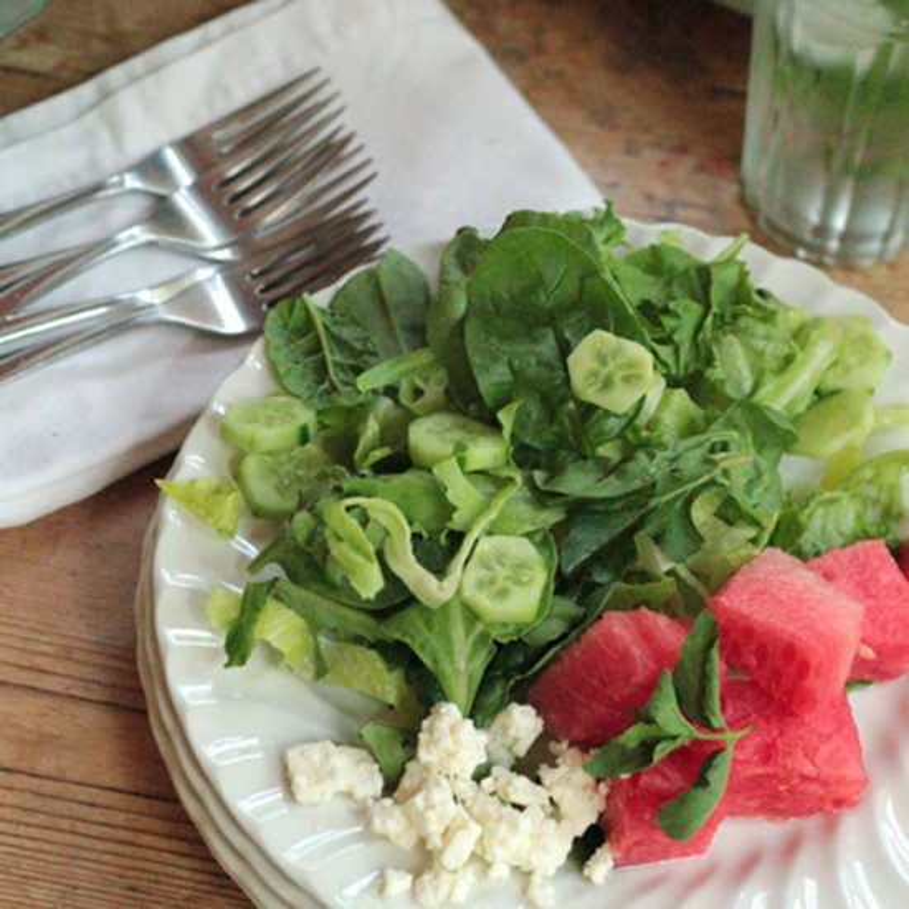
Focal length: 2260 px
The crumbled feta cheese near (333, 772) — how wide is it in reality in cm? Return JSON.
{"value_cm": 1.5}

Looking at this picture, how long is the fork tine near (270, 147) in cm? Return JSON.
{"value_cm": 5.4}

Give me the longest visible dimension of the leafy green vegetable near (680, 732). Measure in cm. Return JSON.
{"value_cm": 5.7}

